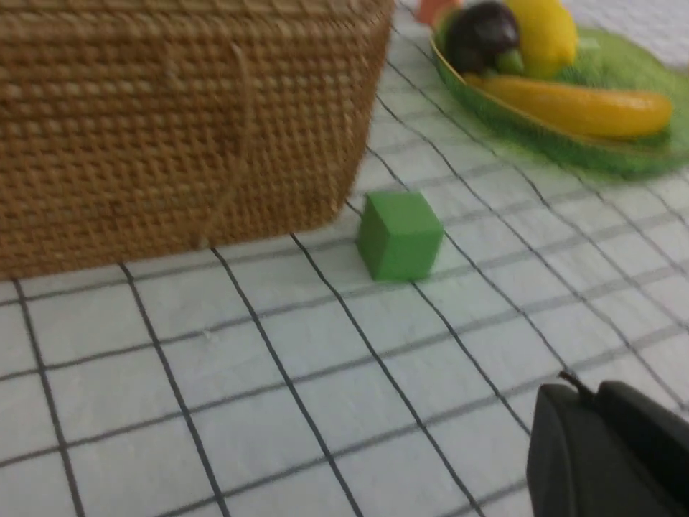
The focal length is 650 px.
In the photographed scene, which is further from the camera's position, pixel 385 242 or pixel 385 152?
pixel 385 152

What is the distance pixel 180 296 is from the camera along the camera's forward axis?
1.024ft

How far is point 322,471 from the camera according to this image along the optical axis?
0.848ft

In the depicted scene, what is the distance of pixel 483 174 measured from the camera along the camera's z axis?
0.465 metres

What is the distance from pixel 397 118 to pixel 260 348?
0.869 feet

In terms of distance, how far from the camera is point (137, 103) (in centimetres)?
27.4

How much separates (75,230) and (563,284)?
0.890 ft

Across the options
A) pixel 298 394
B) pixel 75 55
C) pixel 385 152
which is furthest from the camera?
pixel 385 152

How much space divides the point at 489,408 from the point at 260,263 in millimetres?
137

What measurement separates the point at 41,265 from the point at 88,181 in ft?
0.159

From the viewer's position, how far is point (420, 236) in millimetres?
340

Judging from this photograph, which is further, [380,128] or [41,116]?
[380,128]

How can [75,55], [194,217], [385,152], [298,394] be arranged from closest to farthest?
[75,55], [298,394], [194,217], [385,152]

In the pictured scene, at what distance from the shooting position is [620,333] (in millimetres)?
367

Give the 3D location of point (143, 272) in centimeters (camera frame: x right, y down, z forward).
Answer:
(-10.0, 0.7, 31.9)

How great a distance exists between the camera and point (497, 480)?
0.902ft

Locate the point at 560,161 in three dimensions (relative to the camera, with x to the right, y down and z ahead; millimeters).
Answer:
(164, -74, 498)

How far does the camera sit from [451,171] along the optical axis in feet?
1.498

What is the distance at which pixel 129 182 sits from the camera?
0.970 ft

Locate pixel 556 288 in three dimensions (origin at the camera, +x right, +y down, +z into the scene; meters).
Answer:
(0.125, 0.018, 0.384)

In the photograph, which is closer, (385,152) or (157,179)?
(157,179)

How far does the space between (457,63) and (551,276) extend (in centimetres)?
23.6

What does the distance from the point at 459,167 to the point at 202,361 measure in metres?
0.255
